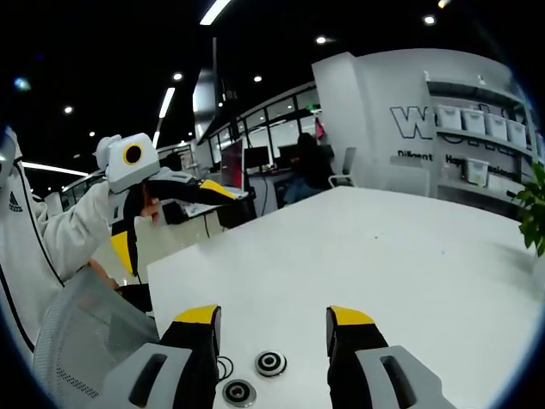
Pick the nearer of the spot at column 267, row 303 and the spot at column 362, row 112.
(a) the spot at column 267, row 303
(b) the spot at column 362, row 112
(a)
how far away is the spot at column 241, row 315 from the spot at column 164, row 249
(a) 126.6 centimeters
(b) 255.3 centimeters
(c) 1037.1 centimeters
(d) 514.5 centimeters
(b)
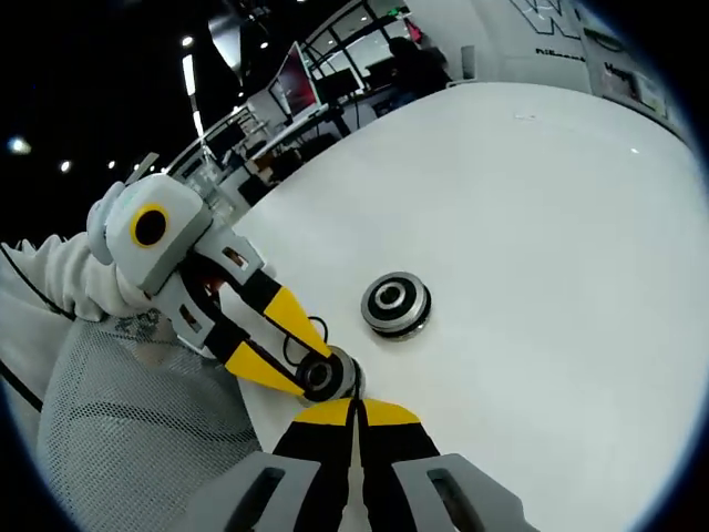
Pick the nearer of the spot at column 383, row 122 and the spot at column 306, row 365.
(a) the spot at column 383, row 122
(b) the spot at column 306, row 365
(b)
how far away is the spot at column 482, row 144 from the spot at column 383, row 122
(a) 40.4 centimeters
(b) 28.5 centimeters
(a)
